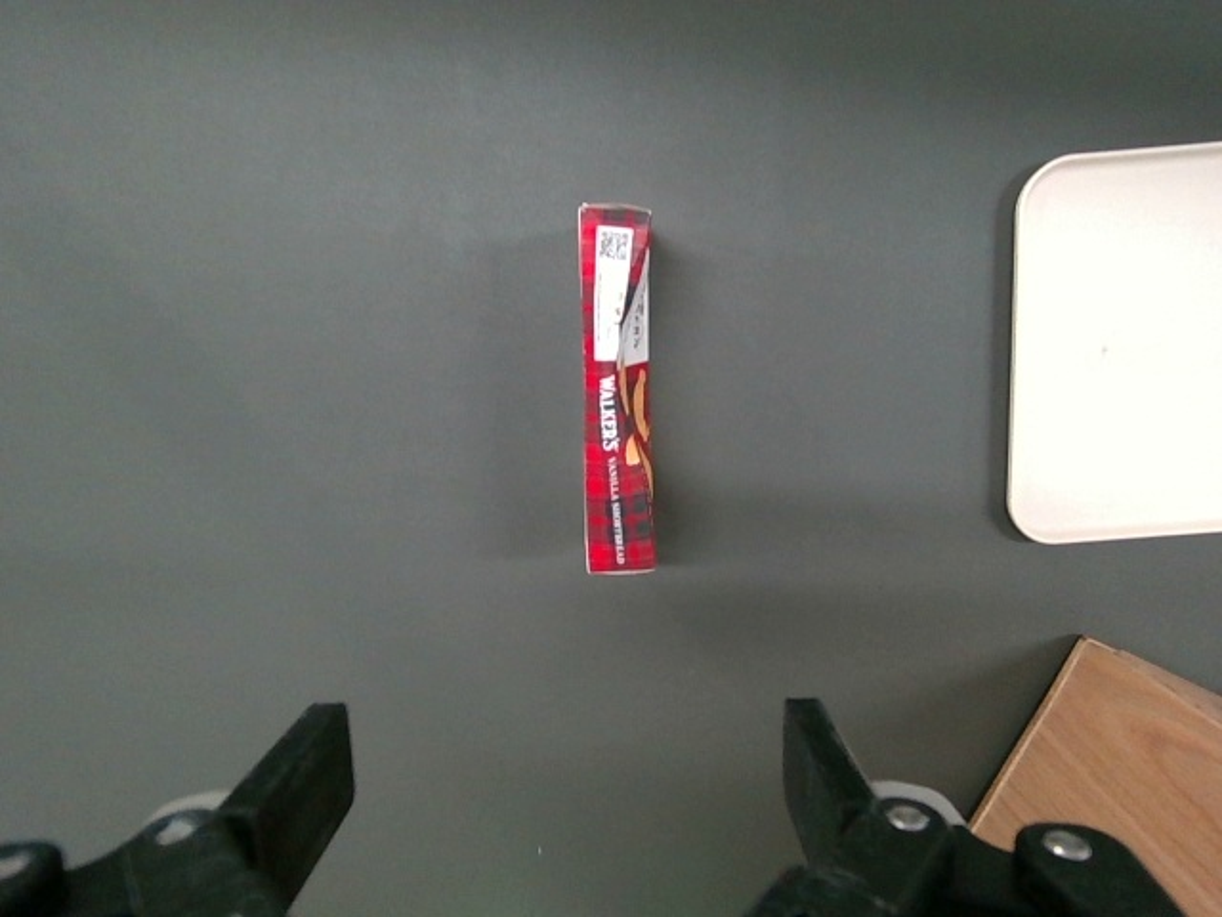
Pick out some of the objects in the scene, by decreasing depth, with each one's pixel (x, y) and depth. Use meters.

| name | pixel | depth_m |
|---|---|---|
| white plastic tray | [1116, 396] | 0.516 |
| brown wooden block | [1123, 746] | 0.486 |
| red shortbread box | [613, 239] | 0.394 |

